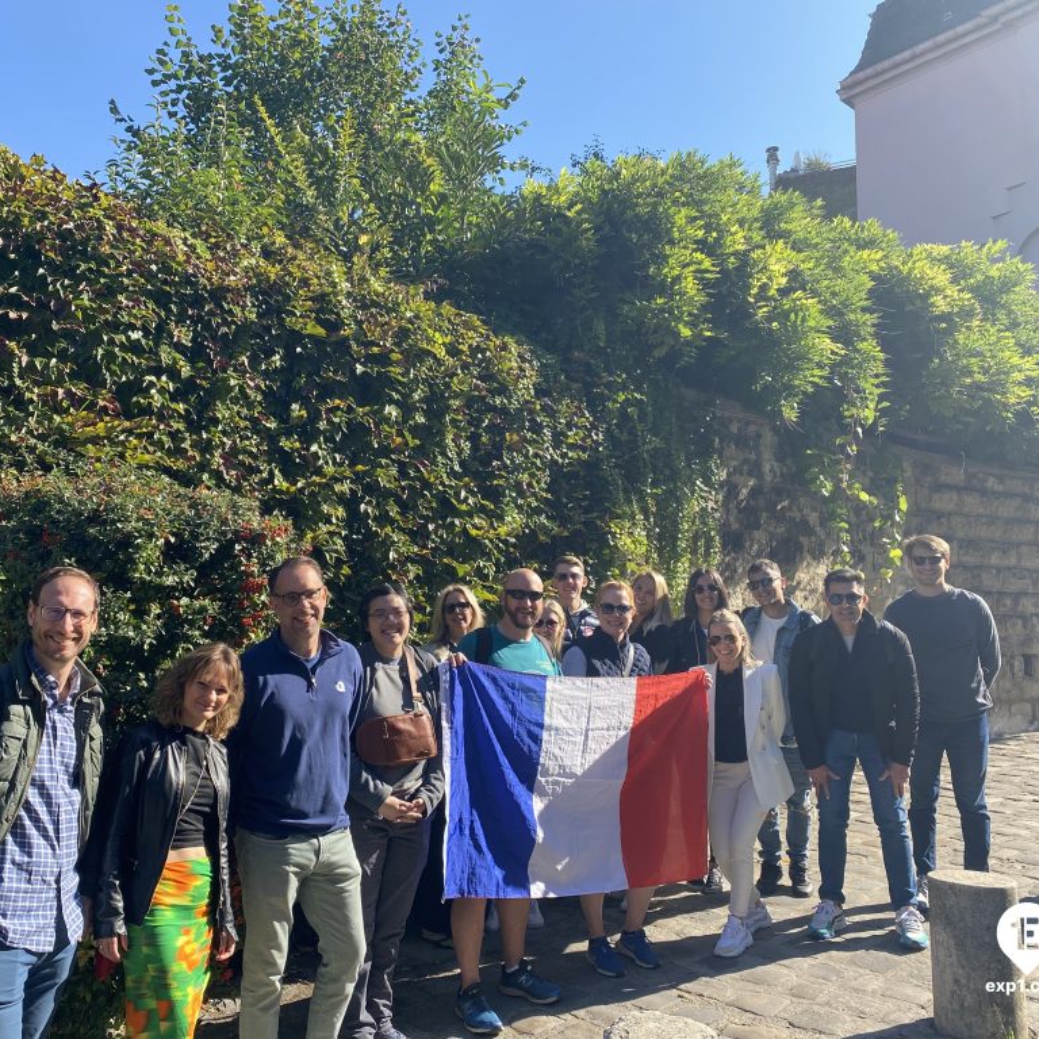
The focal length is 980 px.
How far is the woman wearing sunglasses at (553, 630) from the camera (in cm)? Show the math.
Edges: (556, 600), (556, 660)
Physical span ≈ 32.8 cm
Apparent span = 660 − 600 = 60 px
Depth = focal length × physical span / apparent span = 980 × 32.8 / 60 = 535.7 cm
